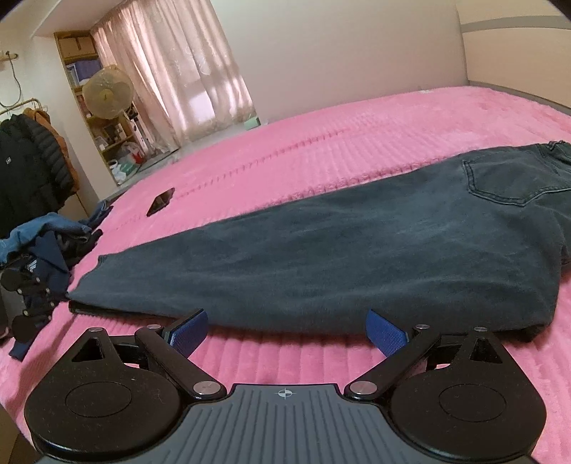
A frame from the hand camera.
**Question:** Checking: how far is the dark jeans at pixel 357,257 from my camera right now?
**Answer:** 244 millimetres

